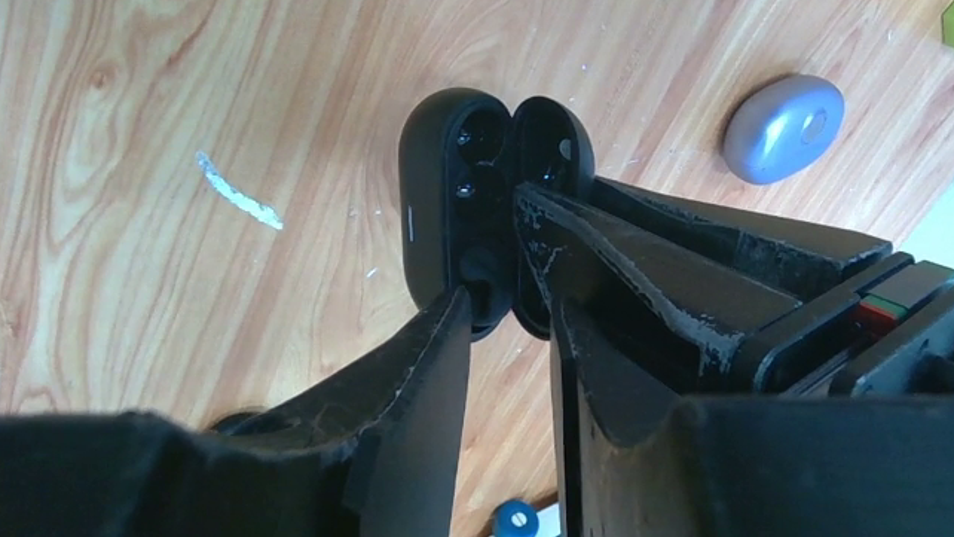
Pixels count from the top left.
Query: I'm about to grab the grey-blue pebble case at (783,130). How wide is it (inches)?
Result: 2.4 inches
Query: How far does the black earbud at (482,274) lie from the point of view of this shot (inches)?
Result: 6.4 inches
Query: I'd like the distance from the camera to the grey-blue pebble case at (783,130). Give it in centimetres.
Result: 27.4 centimetres
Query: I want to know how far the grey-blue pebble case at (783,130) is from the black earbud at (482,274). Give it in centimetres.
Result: 17.2 centimetres
